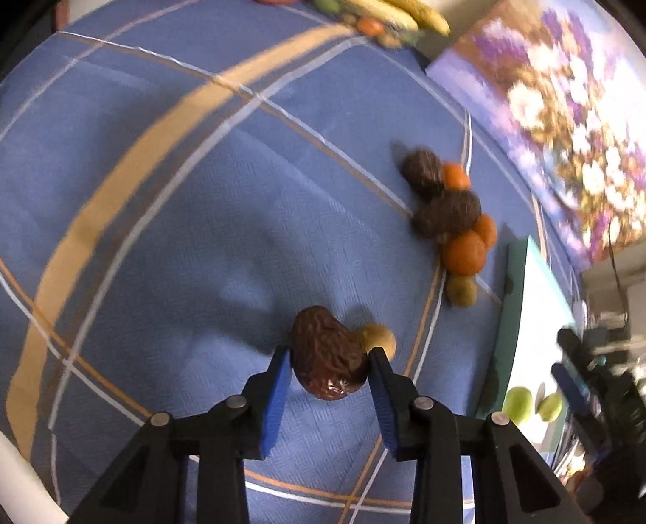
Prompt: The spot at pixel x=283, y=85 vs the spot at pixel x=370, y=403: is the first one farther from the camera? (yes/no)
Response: Yes.

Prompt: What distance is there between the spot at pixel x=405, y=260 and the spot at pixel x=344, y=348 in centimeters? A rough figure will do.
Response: 10 cm.

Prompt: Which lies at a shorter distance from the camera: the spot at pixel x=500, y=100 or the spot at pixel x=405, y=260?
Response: The spot at pixel x=405, y=260.

